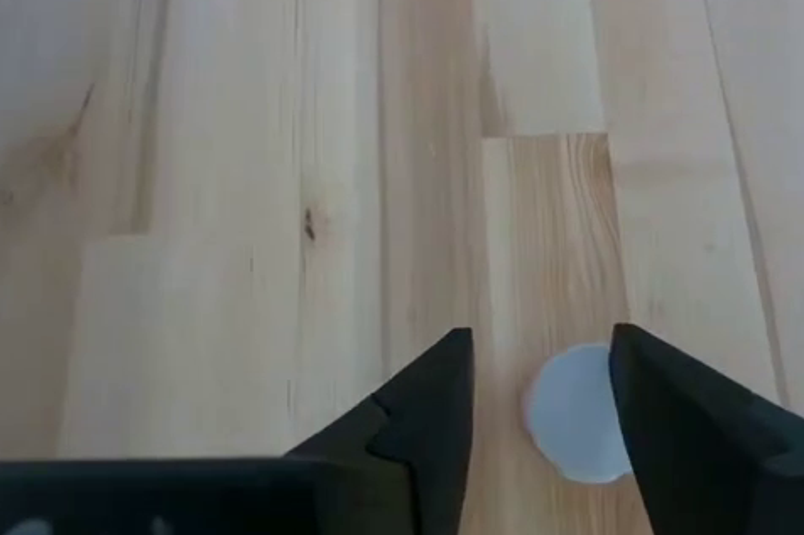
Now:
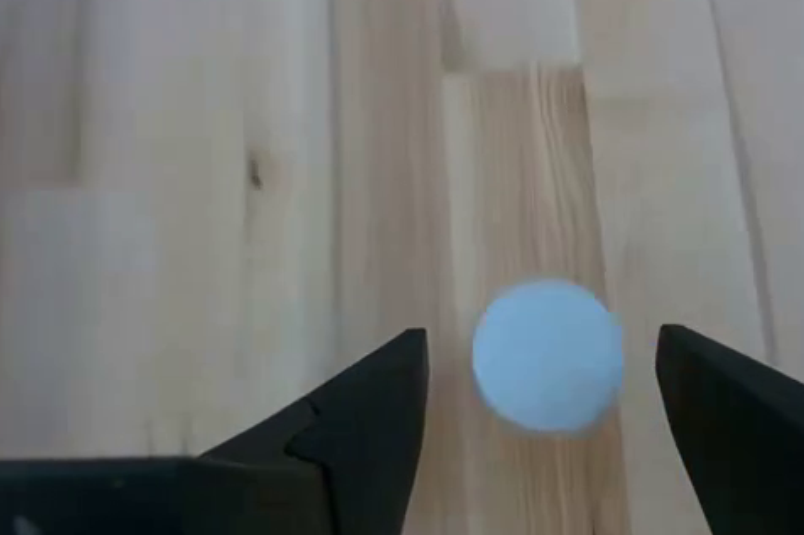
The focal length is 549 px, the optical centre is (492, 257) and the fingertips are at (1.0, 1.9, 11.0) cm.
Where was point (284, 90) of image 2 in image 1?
[336, 150]
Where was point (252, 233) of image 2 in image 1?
[307, 278]
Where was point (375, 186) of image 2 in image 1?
[420, 238]
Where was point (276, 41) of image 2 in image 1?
[329, 106]
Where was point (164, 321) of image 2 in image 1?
[224, 357]
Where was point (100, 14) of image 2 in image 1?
[170, 82]
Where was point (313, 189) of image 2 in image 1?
[362, 241]
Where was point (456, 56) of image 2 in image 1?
[494, 122]
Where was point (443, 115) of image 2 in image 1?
[482, 175]
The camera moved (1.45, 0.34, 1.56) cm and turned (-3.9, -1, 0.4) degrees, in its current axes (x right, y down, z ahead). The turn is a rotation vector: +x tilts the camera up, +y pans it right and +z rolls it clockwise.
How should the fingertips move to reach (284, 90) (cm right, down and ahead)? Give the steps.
Same point in image 1: (336, 150)
Lens distortion: small
Without the rotation = (336, 150) rotated by (3.9, 1, -0.4) degrees = (343, 112)
Parallax in x = 343 − 284 = 59 px
Pixels from centre = 343 − 492 = -149 px
Depth = (focal length × move right − pixels from centre × move ahead) ÷ parallax = (549 × 1.45 − (-149) × 1.56) ÷ 59 = (796.05 − (-232.44)) ÷ 59 = 1028.49 ÷ 59 = 17.4 cm
Right of the camera = (x − centre x) × depth ÷ focal length = (284 − 492) × 17.4 ÷ 549 = -6.6 cm
Down from the camera = (y − centre y) × depth ÷ focal length = (90 − 257) × 17.4 ÷ 549 = -5.3 cm
Offset = (right, down, depth) − fingertips = (-6.6, -5.3, 17.4) − (1.0, 1.9, 11.0) = (-7.6, -7.2, 6.4) cm
Is that point where the fingertips would close? no
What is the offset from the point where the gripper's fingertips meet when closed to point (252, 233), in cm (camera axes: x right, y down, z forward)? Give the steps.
Same point in image 1: (307, 278)
Lens distortion: small
Without the rotation = (307, 278) rotated by (3.9, 1, -0.4) degrees = (318, 242)
Parallax in x = 318 − 252 = 66 px
Pixels from centre = 318 − 492 = -174 px
Depth = (focal length × move right − pixels from centre × move ahead) ÷ parallax = (549 × 1.45 − (-174) × 1.56) ÷ 66 = (796.05 − (-271.44)) ÷ 66 = 1067.49 ÷ 66 = 16.2 cm
Right of the camera = (x − centre x) × depth ÷ focal length = (252 − 492) × 16.2 ÷ 549 = -7.1 cm
Down from the camera = (y − centre y) × depth ÷ focal length = (233 − 257) × 16.2 ÷ 549 = -0.7 cm
Offset = (right, down, depth) − fingertips = (-7.1, -0.7, 16.2) − (1.0, 1.9, 11.0) = (-8.1, -2.6, 5.2) cm
Is that point where the fingertips would close? no
